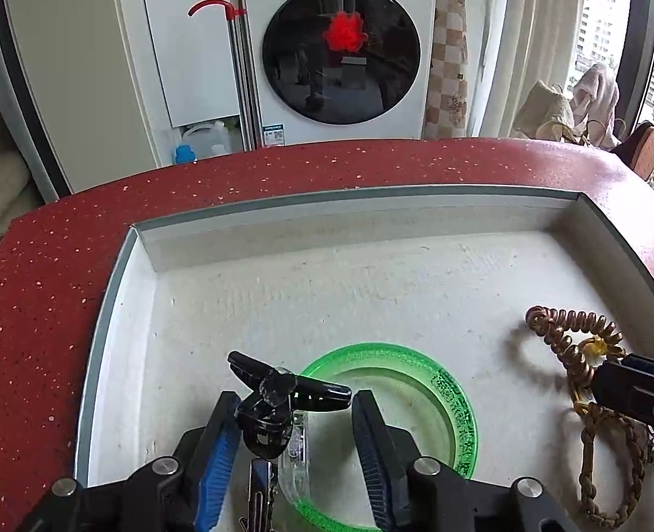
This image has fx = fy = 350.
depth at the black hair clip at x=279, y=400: 10cm
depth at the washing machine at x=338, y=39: 89cm
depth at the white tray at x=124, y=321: 13cm
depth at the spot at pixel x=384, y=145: 30cm
